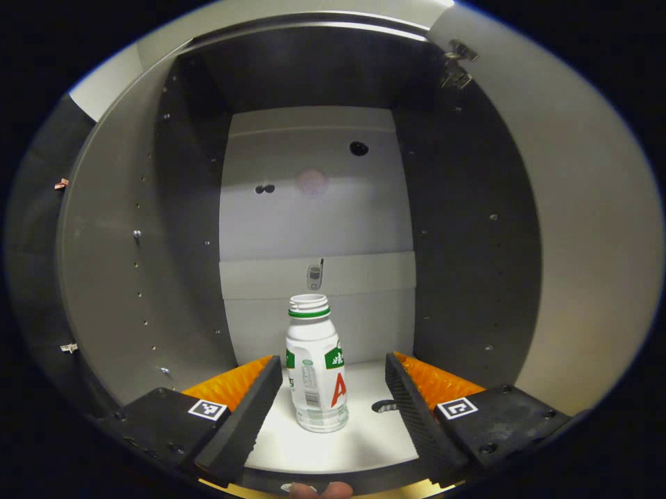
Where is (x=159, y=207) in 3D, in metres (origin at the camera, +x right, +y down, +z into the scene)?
(-0.193, -0.054, 0.188)

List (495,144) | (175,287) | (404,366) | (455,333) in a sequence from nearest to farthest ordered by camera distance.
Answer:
(404,366) < (495,144) < (175,287) < (455,333)

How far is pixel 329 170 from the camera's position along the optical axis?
0.388 m

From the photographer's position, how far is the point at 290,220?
0.374 metres

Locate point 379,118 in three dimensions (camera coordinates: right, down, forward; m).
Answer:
(0.103, -0.332, 0.409)

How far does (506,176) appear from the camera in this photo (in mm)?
153

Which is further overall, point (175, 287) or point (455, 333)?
point (455, 333)

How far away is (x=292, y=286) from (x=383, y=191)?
0.254 metres

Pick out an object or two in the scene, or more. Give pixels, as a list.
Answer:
- pale shelf (347, 433)

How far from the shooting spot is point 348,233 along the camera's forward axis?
38.2 centimetres

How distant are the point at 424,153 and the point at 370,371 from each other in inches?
17.34

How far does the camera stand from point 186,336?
216 millimetres

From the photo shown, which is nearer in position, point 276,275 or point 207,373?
point 207,373

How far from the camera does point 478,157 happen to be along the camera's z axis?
0.188 m

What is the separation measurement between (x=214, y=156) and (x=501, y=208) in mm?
434

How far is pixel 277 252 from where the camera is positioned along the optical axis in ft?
1.205

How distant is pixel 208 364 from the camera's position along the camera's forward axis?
0.250 metres

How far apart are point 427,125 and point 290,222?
0.297m
